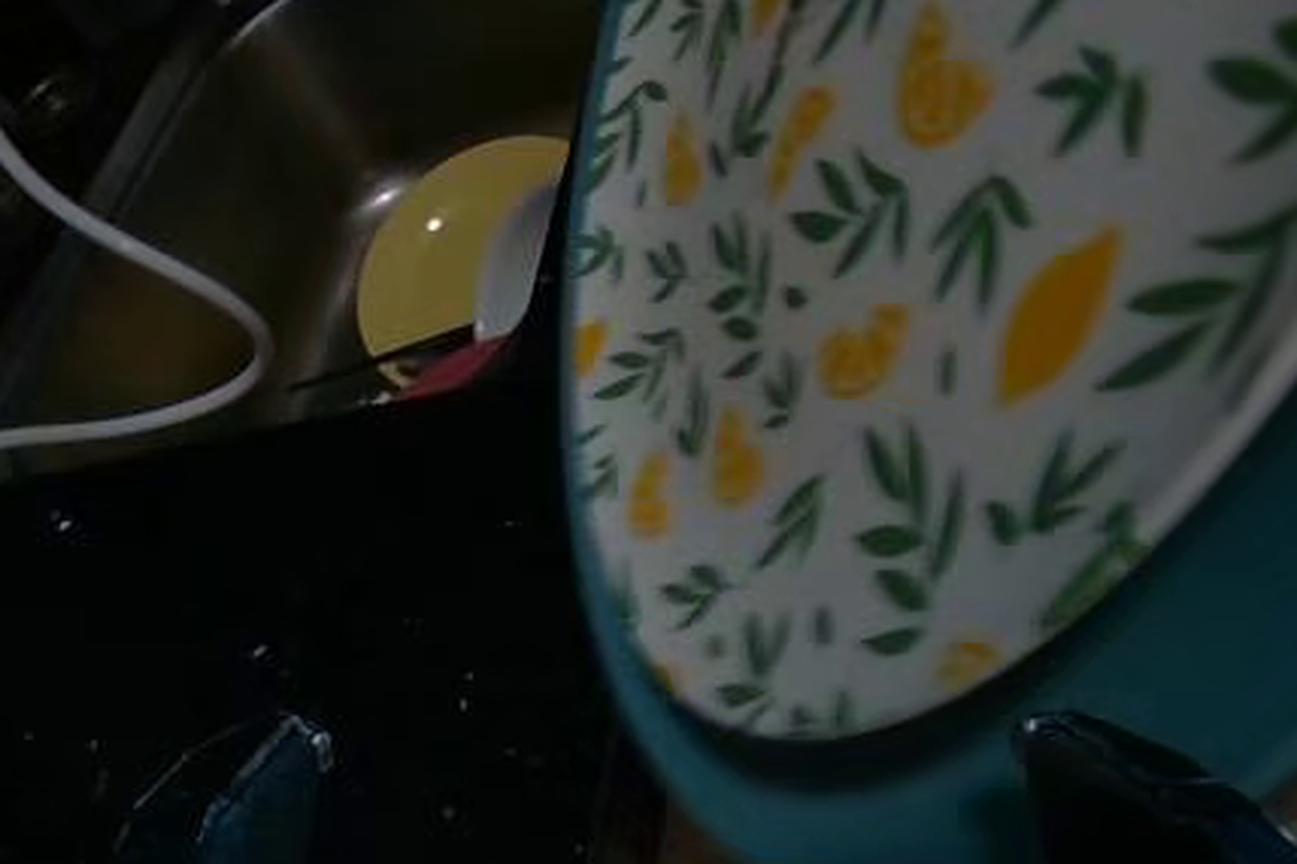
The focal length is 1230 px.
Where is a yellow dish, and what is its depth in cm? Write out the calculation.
Position in the image: (446, 247)
Edge pixels: (378, 354), (506, 137)
Apparent size = sqrt((506 - 378)**2 + (354 - 137)**2) = 252 px
True size ~ 18.9 cm
Distance from the camera = focal length * true size / apparent size = 1230 * 18.9 / 252 = 92.2 cm
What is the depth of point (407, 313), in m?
0.887
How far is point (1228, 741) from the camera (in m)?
0.105
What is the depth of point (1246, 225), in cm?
10.8
